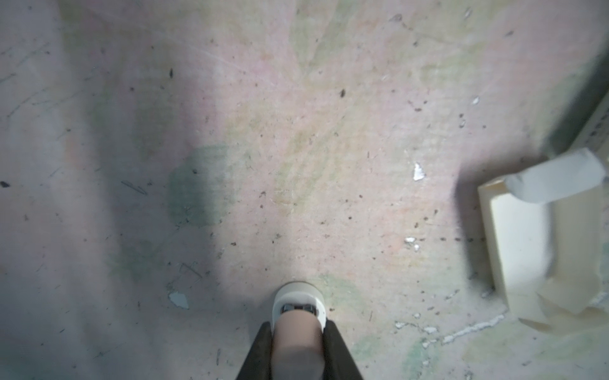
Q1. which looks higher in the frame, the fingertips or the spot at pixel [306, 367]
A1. the fingertips

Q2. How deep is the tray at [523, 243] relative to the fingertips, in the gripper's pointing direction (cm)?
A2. roughly 1.7 cm

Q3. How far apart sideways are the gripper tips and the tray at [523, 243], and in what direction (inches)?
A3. 4.1 in right

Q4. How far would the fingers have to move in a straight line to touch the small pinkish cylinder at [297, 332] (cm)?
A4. roughly 1.2 cm

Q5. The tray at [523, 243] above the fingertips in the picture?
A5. yes

